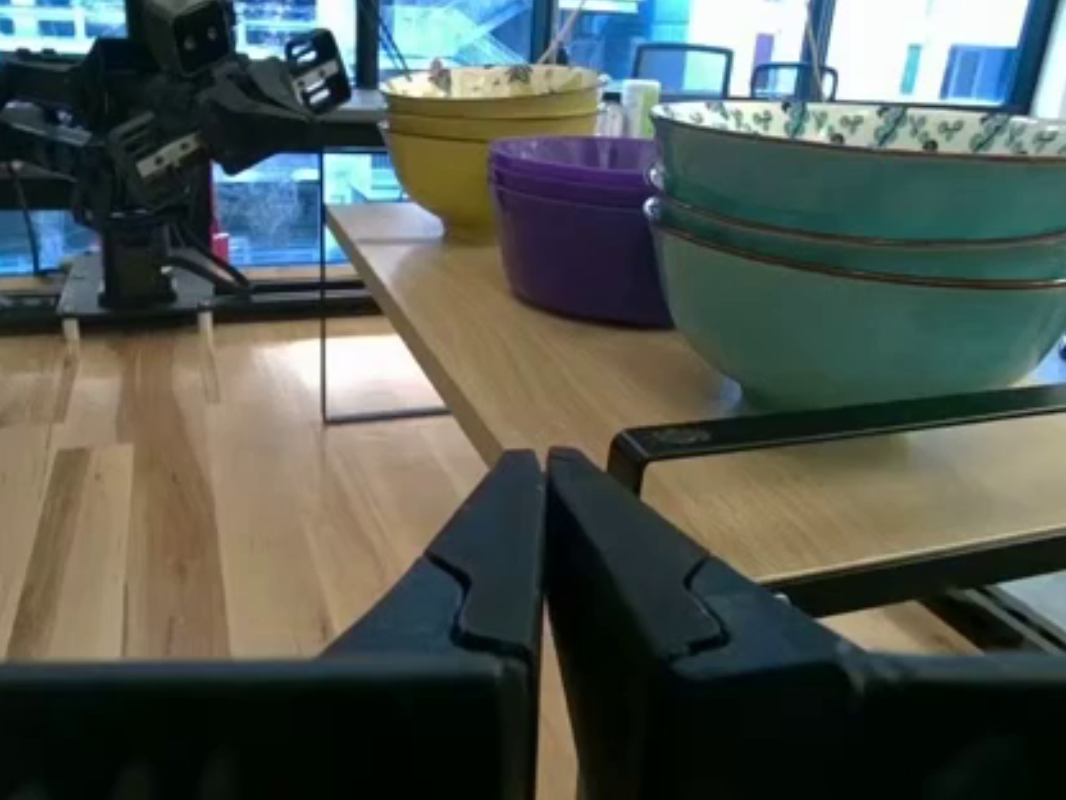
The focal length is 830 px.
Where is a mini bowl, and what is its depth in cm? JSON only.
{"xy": [1049, 257], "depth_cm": 18.8}
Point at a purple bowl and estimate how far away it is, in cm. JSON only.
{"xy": [575, 247], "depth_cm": 31.8}
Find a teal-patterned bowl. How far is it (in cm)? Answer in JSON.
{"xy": [821, 167], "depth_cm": 19.1}
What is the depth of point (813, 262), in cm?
19.8
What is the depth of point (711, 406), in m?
0.254
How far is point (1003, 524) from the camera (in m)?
0.187
